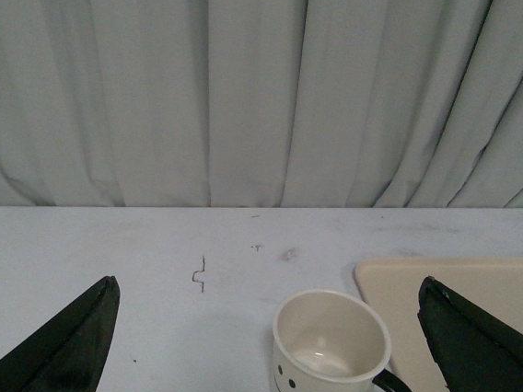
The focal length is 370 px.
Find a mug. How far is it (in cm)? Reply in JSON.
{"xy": [330, 349], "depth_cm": 38.1}
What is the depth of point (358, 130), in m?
0.526
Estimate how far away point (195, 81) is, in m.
0.487
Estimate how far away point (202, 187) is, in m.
0.592
